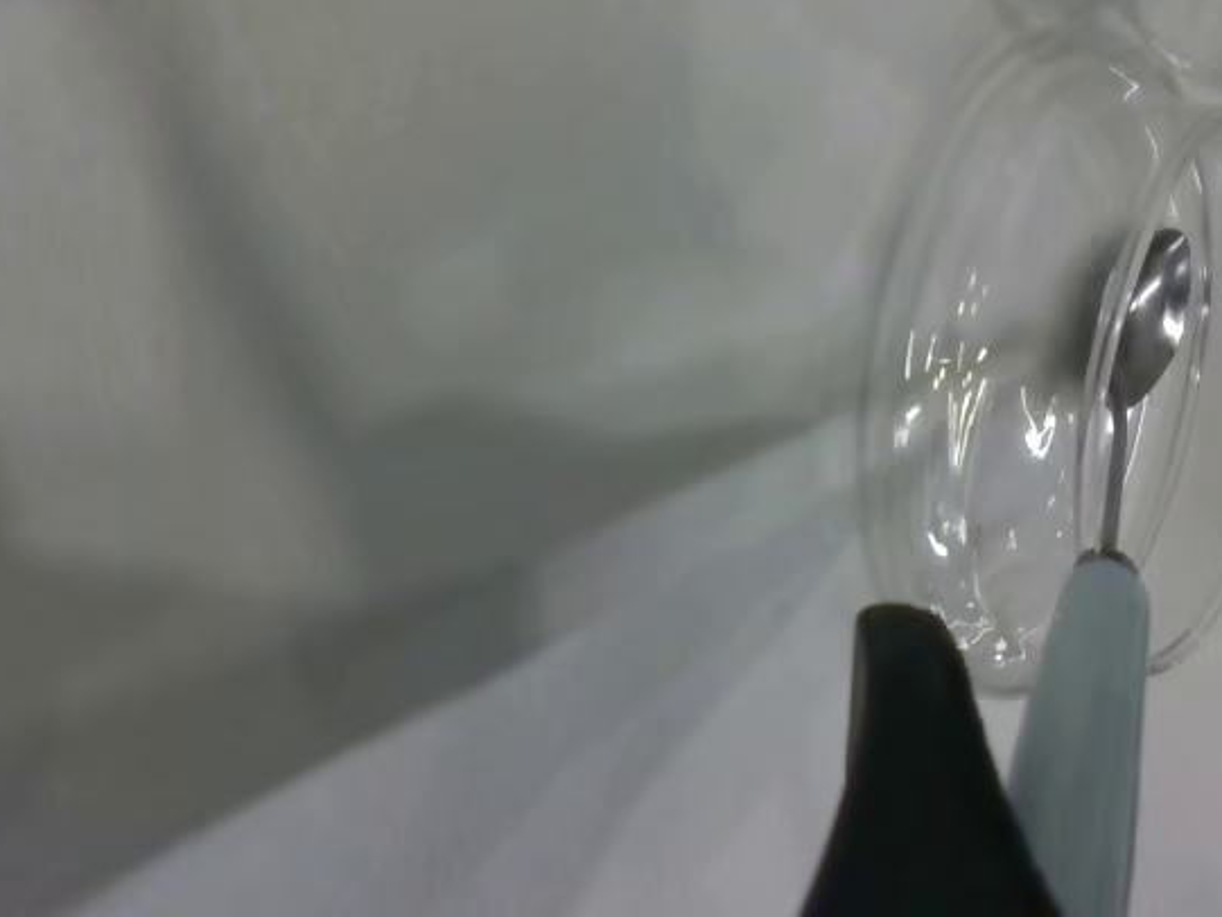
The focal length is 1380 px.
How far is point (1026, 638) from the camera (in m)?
0.220
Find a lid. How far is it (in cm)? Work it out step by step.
Position in the image: (1071, 150)
Endpoints: (1007, 690), (1147, 61)
Apparent span = √((1147 − 1007)² + (690 − 61)²) = 644 px
Physical span ≈ 10.1 cm
Depth = focal length × physical span / apparent span = 1380 × 10.1 / 644 = 21.6 cm
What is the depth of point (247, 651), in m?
0.110
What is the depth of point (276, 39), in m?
0.102
